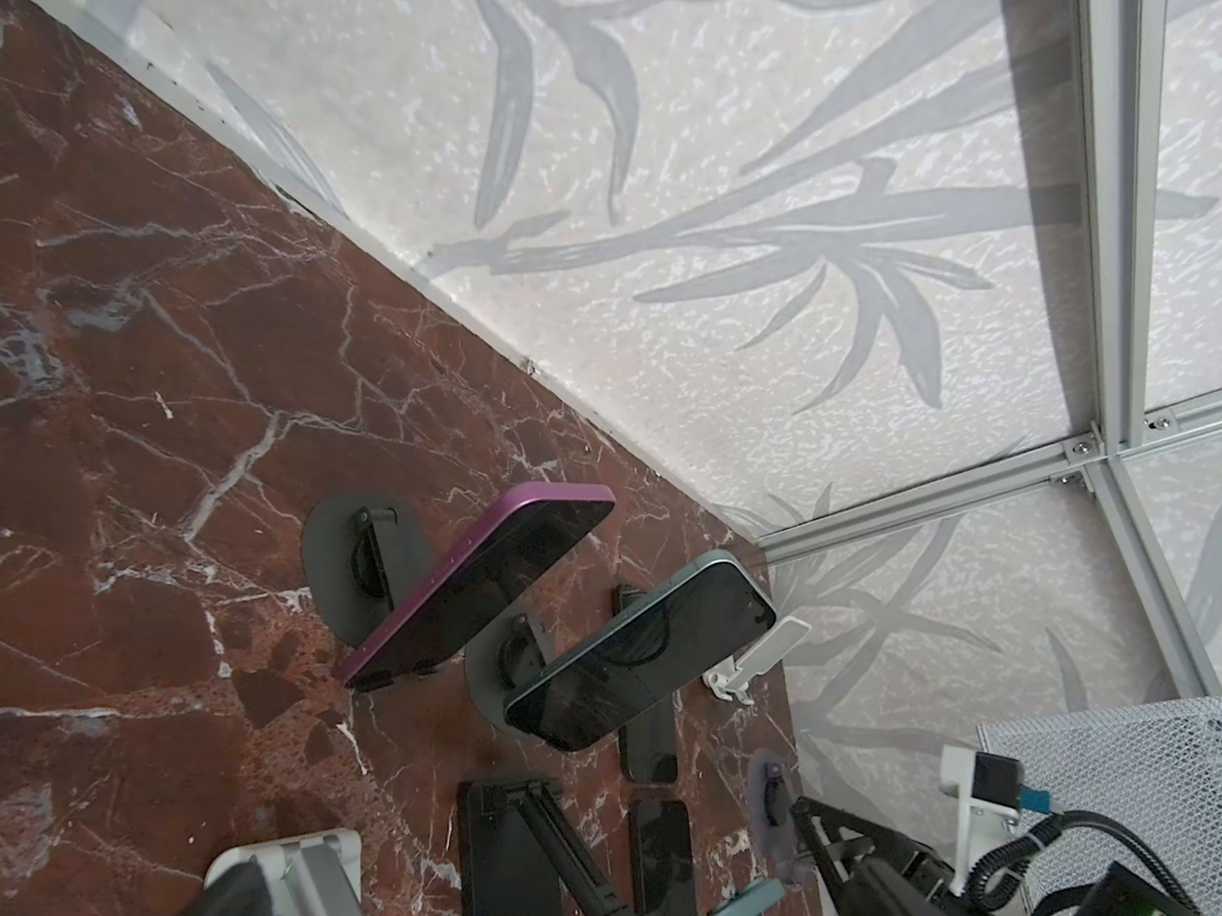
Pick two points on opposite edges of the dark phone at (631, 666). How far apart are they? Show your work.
Actual span: about 14.5 cm
Edges: (536, 735), (752, 580)
Span in the image = sqrt((752 - 536)^2 + (735 - 580)^2) = 266 px
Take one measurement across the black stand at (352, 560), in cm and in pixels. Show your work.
Actual span: about 7.3 cm
Edges: (314, 599), (407, 506)
Span in the image = sqrt((407 - 314)^2 + (599 - 506)^2) = 132 px
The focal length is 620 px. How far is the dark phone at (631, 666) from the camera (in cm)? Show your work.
Distance = focal length * actual span / span in the image = 620 * 14.5 / 266 = 33.8 cm
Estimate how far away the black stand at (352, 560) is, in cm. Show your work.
Distance = focal length * actual span / span in the image = 620 * 7.3 / 132 = 34.3 cm
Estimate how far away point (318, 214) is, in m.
0.38
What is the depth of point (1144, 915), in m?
0.34
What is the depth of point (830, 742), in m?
0.78
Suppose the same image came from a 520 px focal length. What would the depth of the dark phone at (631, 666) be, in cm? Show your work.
Distance = focal length * actual span / span in the image = 520 * 14.5 / 266 = 28.3 cm
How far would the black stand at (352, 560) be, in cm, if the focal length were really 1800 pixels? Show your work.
Distance = focal length * actual span / span in the image = 1800 * 7.3 / 132 = 99.5 cm
